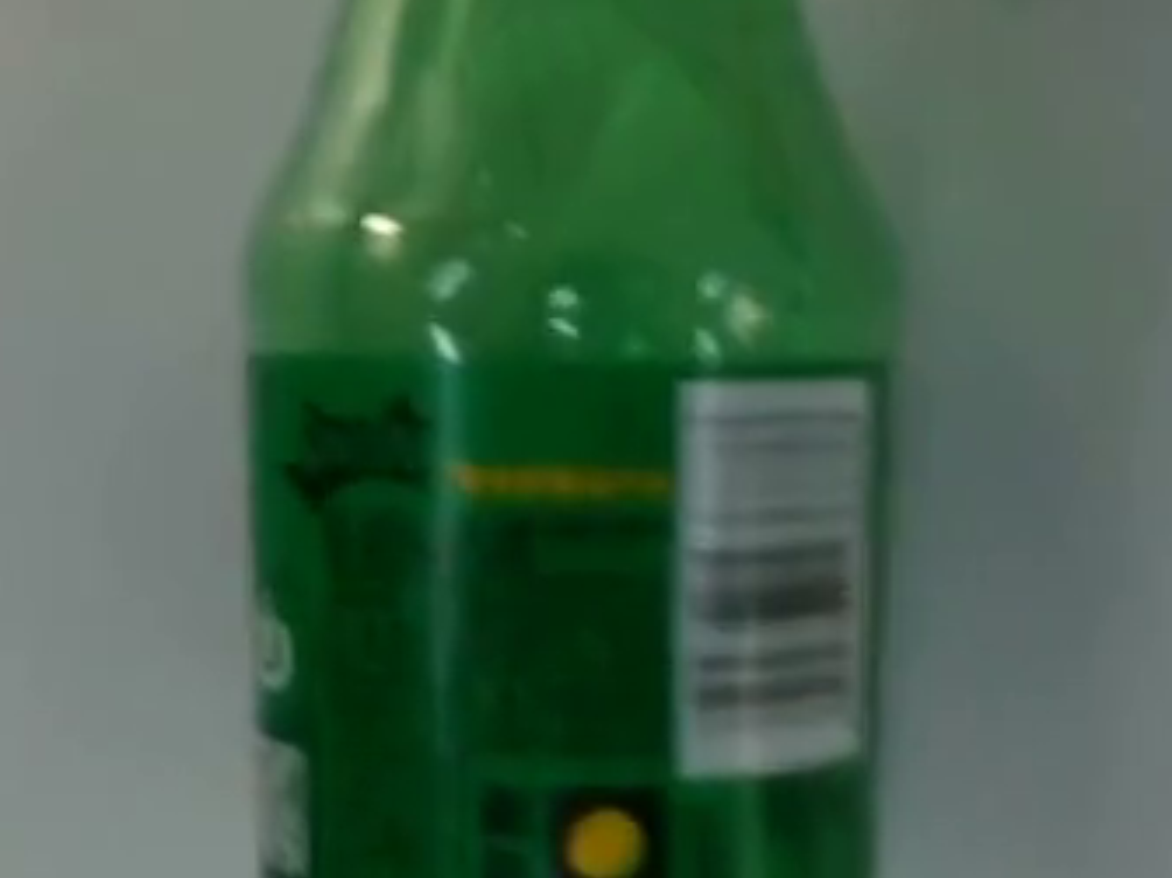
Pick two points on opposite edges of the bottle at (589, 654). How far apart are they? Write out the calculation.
Physical size ≈ 5.8 cm
Edge pixels: (257, 654), (876, 654)
Size in pixels = 876 - 257 = 619 px
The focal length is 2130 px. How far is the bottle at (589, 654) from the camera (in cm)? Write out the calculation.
Depth = focal length * physical size / size in pixels = 2130 * 5.8 / 619 = 20.0 cm
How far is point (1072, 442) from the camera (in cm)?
23.2
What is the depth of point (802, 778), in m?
0.191
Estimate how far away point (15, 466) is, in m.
0.247
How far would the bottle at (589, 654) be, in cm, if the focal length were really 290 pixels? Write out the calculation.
Depth = focal length * physical size / size in pixels = 290 * 5.8 / 619 = 2.7 cm
